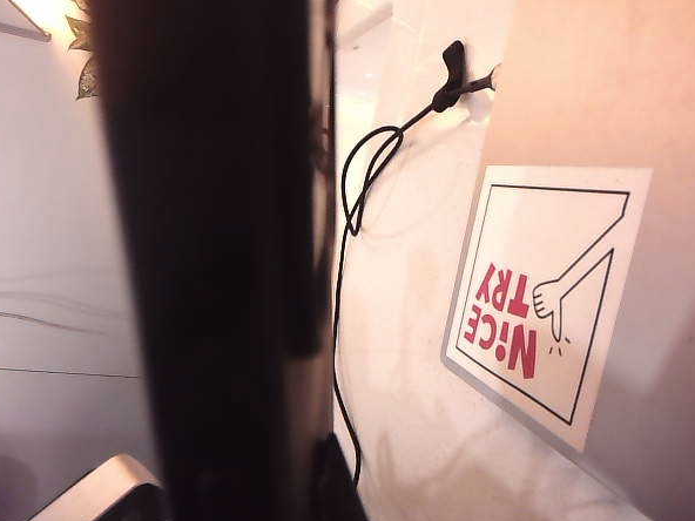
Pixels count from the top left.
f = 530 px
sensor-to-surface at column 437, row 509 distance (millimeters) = 284
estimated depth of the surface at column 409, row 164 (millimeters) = 381
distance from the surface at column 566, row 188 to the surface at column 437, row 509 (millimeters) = 185
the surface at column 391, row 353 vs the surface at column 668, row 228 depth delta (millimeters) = 213
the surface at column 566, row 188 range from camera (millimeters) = 191
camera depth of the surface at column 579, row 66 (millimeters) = 194
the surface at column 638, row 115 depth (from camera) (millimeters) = 165
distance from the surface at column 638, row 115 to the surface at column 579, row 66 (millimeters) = 39
